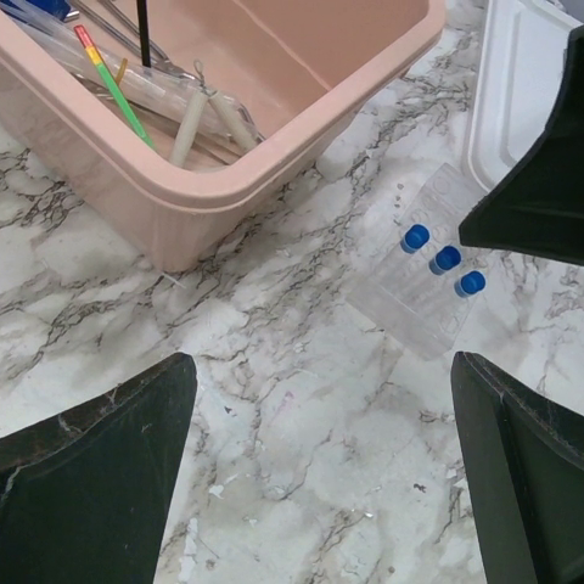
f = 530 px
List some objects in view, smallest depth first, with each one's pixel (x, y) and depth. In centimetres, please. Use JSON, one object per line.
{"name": "blue cap", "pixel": [416, 236], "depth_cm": 30.7}
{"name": "blue cap", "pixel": [472, 282], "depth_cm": 31.3}
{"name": "white plastic tube", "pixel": [186, 134], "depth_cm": 33.5}
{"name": "white plastic tube", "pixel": [237, 129], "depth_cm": 35.6}

